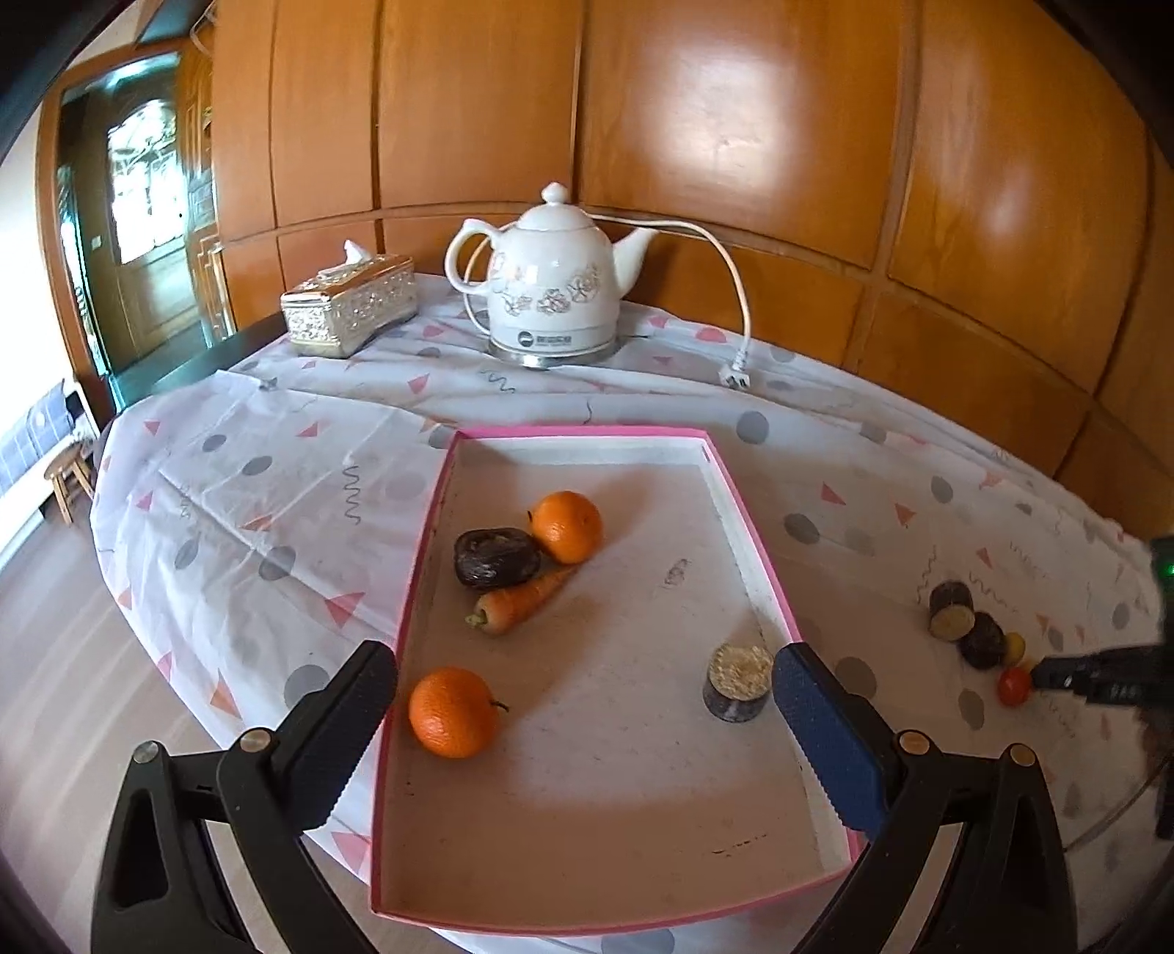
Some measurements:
[INFO] true width of the dark fruit near (x=495, y=558): 46 mm
[INFO] the white electric kettle near (x=556, y=282)–the carrot near (x=499, y=610) distance: 335 mm
